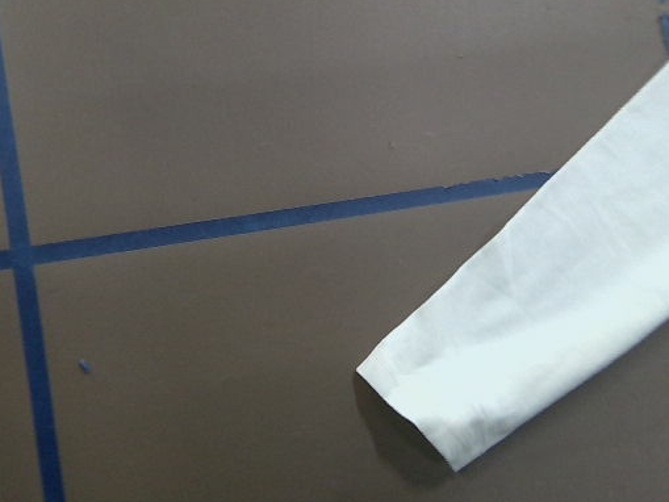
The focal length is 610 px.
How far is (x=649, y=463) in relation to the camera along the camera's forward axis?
353 millimetres

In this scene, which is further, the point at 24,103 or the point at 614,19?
the point at 614,19

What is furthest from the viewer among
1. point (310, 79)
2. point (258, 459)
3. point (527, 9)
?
point (527, 9)

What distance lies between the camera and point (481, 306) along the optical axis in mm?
345

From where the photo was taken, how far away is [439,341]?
338 mm

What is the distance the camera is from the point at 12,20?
32.5 centimetres

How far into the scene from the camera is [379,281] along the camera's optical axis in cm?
34.0

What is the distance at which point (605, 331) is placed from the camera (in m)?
0.35

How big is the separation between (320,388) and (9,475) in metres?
0.16

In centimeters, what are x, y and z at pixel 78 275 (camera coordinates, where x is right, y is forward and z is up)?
(-13.2, 31.5, -1.3)

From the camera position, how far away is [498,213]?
35.7 cm

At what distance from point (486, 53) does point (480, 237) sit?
11.1cm

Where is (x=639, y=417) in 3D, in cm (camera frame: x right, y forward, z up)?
(17.9, 35.6, -9.8)

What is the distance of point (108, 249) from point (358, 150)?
5.72 inches

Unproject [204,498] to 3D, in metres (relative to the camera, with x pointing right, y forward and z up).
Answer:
(-0.067, 0.311, -0.128)

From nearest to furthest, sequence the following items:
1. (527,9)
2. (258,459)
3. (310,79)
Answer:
(258,459), (310,79), (527,9)

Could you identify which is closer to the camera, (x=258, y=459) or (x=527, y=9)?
(x=258, y=459)

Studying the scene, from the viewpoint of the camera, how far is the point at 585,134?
0.37m

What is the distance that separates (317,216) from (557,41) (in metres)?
0.19

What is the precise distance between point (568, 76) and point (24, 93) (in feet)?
1.01

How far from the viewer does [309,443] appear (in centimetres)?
32.3

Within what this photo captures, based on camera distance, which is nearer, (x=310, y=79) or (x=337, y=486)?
(x=337, y=486)

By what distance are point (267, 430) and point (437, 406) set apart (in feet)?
0.30
